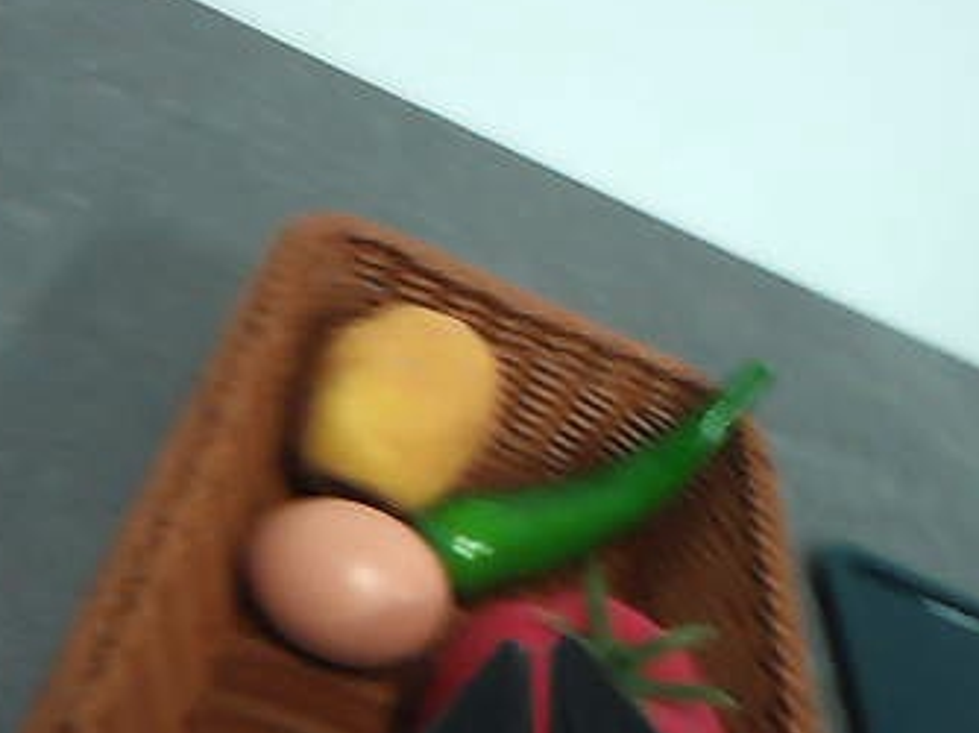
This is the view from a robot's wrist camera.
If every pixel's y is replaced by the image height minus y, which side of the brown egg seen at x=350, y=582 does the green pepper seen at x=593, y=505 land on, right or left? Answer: Right.
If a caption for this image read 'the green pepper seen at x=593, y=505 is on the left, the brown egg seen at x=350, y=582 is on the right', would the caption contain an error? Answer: Yes.
